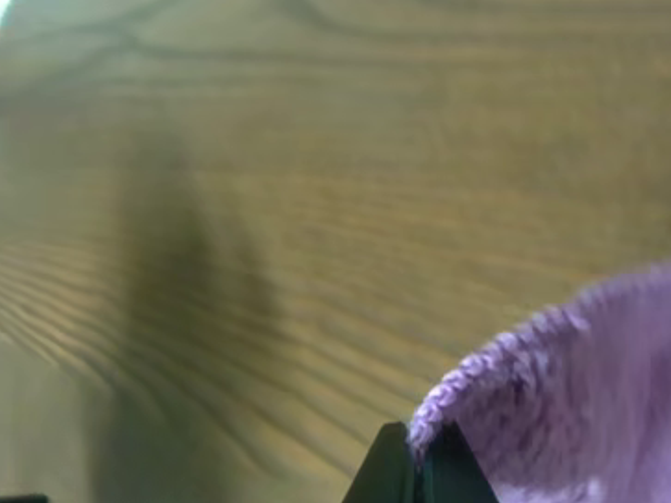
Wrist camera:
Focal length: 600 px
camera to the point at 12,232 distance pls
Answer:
Roughly 549 millimetres.
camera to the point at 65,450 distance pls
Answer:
Roughly 399 millimetres.
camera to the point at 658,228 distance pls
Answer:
Roughly 183 millimetres.
